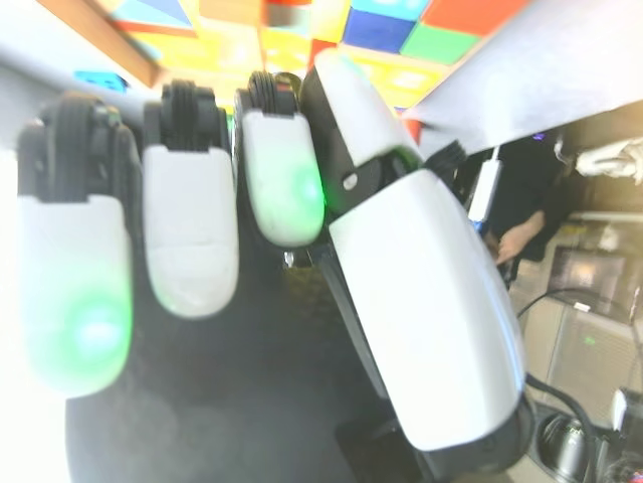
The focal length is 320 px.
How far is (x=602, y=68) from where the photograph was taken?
20.9cm

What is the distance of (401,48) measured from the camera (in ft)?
0.53

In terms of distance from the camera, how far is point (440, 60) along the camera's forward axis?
16.8cm

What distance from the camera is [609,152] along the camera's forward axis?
774mm

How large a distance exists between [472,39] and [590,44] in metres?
0.11

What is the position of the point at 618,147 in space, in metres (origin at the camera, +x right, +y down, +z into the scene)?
(0.736, -0.279, 0.749)

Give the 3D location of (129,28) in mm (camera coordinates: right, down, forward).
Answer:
(-142, -168, 220)

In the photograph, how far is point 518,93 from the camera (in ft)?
0.89

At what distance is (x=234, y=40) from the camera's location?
0.17 metres

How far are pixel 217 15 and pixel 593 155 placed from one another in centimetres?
104.8

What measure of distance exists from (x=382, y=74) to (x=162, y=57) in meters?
0.20

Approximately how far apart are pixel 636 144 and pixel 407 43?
0.91 m

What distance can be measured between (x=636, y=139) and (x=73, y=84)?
1130mm

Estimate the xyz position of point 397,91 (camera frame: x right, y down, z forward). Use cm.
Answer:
(5.0, -11.5, 21.6)

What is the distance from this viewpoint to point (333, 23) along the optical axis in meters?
0.15

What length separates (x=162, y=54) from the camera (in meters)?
0.26

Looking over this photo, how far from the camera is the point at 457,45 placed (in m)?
0.15
